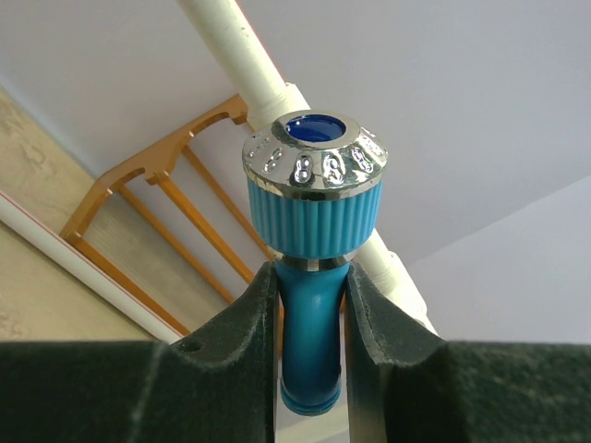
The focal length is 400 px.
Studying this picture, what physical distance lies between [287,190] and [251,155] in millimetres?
15

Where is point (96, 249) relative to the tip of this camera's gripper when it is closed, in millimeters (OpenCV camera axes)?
(-294, 23, 444)

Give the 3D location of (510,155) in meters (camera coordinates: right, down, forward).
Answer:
(0.396, -0.122, 0.717)

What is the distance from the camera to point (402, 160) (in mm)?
708

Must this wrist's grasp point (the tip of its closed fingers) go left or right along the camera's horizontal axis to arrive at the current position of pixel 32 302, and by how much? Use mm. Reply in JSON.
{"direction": "left", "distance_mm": 305}

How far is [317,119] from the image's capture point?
10.9 centimetres

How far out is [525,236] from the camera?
0.745 metres

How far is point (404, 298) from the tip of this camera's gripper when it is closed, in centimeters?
15.9

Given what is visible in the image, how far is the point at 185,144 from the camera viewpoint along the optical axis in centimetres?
59.0

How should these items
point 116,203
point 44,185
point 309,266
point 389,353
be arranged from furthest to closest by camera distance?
1. point 116,203
2. point 44,185
3. point 309,266
4. point 389,353

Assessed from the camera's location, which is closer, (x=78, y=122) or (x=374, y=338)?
(x=374, y=338)

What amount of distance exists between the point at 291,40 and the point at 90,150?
366mm

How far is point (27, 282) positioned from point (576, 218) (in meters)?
0.867

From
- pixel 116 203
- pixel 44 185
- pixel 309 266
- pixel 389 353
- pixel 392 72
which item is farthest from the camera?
pixel 116 203

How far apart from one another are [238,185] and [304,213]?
61.9 centimetres

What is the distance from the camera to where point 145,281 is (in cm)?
65.2

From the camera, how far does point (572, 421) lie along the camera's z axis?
0.029m

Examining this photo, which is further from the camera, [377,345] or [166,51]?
[166,51]

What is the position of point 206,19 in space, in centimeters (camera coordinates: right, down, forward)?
(-4.4, -10.1, 20.3)

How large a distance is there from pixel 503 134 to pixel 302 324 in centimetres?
70.4

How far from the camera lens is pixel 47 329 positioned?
0.469m

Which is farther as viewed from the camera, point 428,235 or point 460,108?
point 428,235

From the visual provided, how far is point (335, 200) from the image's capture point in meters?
0.095

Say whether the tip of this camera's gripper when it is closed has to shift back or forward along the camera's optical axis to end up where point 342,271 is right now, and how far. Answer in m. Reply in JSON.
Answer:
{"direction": "back", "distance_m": 0.030}

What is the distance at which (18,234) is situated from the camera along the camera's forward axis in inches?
19.45

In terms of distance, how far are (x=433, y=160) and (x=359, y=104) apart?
178 millimetres

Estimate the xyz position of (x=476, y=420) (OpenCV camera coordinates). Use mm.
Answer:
(16, 17, 33)
